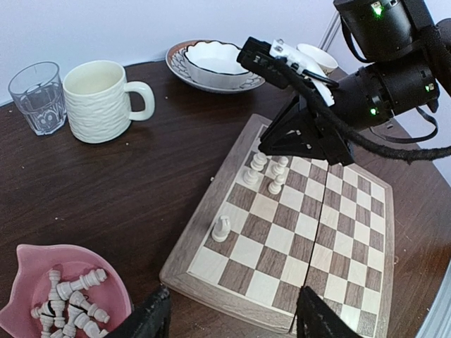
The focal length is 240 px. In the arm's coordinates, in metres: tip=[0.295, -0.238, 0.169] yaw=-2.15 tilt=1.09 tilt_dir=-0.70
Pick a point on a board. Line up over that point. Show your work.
Board: at (320, 235)
Spot straight below the gripper: (200, 317)
Error right in the image: about 0.139 m
Error up in the image: about 0.094 m
Image right, in the arm's axes = (cos(yaw), sin(yaw)) = (cos(-2.15), sin(-2.15)) = (-0.547, -0.837)
Image up, in the arm's axes = (-sin(yaw), cos(yaw)) = (0.837, -0.547)
Move = error right * image right + error up * image up = 0.139 * (-0.547, -0.837) + 0.094 * (0.837, -0.547) = (0.003, -0.168) m
Target = tip + move = (0.295, -0.238) + (0.003, -0.168) = (0.298, -0.406) m
Length of the move = sqrt(0.003^2 + (-0.168)^2) = 0.168 m
Already lined up (within 0.02 m)? 0.168 >= 0.02, so no
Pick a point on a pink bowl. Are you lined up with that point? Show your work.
Pink bowl: at (72, 260)
Spot straight below the gripper: (200, 317)
Error right in the image: about -0.137 m
Error up in the image: about 0.034 m
Image right, in the arm's axes = (cos(yaw), sin(yaw)) = (cos(-2.15), sin(-2.15)) = (-0.547, -0.837)
Image up, in the arm's axes = (-sin(yaw), cos(yaw)) = (0.837, -0.547)
Move = error right * image right + error up * image up = -0.137 * (-0.547, -0.837) + 0.034 * (0.837, -0.547) = (0.103, 0.096) m
Target = tip + move = (0.295, -0.238) + (0.103, 0.096) = (0.398, -0.142) m
Length of the move = sqrt(0.103^2 + 0.096^2) = 0.141 m
Lined up (within 0.02 m)? 0.141 >= 0.02, so no
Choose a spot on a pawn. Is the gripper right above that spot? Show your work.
Pawn: at (275, 188)
Spot straight below the gripper: (200, 317)
Error right in the image: about 0.078 m
Error up in the image: about 0.150 m
Image right, in the arm's axes = (cos(yaw), sin(yaw)) = (cos(-2.15), sin(-2.15)) = (-0.547, -0.837)
Image up, in the arm's axes = (-sin(yaw), cos(yaw)) = (0.837, -0.547)
Move = error right * image right + error up * image up = 0.078 * (-0.547, -0.837) + 0.150 * (0.837, -0.547) = (0.083, -0.147) m
Target = tip + move = (0.295, -0.238) + (0.083, -0.147) = (0.378, -0.385) m
Length of the move = sqrt(0.083^2 + (-0.147)^2) = 0.169 m
Lined up (within 0.02 m)? 0.169 >= 0.02, so no
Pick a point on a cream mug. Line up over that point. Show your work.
Cream mug: at (96, 87)
Spot straight below the gripper: (200, 317)
Error right in the image: about -0.193 m
Error up in the image: about 0.275 m
Image right, in the arm's axes = (cos(yaw), sin(yaw)) = (cos(-2.15), sin(-2.15)) = (-0.547, -0.837)
Image up, in the arm's axes = (-sin(yaw), cos(yaw)) = (0.837, -0.547)
Move = error right * image right + error up * image up = -0.193 * (-0.547, -0.837) + 0.275 * (0.837, -0.547) = (0.336, 0.011) m
Target = tip + move = (0.295, -0.238) + (0.336, 0.011) = (0.631, -0.227) m
Length of the move = sqrt(0.336^2 + 0.011^2) = 0.336 m
Already lined up (within 0.02 m)? 0.336 >= 0.02, so no
